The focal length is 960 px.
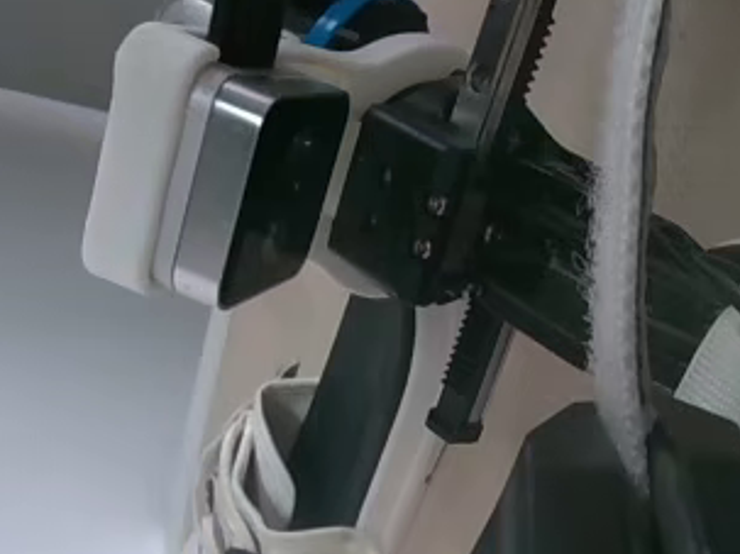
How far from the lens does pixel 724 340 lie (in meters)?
0.143

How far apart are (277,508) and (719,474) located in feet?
1.134

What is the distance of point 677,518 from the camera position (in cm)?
6.5

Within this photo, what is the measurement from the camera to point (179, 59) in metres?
0.181

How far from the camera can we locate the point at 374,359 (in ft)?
1.144

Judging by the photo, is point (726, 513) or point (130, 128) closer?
point (726, 513)

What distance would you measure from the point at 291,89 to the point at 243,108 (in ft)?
0.044

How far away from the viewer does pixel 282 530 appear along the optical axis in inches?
15.46

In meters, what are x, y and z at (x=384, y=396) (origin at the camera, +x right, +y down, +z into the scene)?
(0.006, 0.042, 0.340)

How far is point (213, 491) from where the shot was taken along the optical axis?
16.58 inches

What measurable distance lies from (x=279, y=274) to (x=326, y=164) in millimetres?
24

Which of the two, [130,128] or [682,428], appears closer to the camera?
[682,428]

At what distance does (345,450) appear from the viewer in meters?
0.364

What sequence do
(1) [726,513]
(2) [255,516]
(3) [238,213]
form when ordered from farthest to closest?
(2) [255,516] > (3) [238,213] > (1) [726,513]

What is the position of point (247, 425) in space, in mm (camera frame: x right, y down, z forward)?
(-52, 66, 433)

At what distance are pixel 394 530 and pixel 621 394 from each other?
0.974ft

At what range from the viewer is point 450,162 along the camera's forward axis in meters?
0.206

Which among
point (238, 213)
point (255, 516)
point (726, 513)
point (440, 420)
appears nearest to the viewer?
point (726, 513)

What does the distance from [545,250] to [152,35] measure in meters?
0.088

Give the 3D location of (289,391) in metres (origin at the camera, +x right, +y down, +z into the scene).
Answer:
(-0.036, 0.053, 0.452)

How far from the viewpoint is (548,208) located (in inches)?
8.32

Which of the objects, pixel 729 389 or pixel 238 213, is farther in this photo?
pixel 238 213
